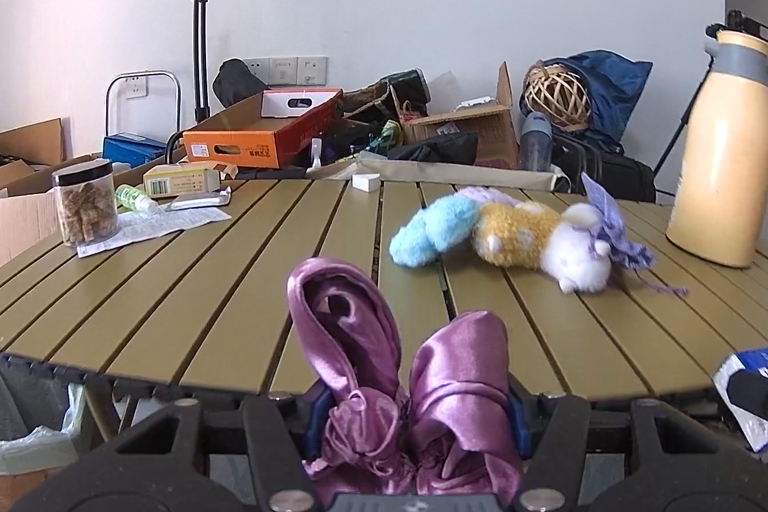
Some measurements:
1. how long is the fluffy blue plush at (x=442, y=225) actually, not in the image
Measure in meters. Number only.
0.092
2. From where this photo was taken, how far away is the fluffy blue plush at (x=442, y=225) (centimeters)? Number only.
36.4
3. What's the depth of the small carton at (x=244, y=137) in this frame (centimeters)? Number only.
72.0
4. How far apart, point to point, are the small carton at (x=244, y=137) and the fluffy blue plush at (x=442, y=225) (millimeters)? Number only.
536
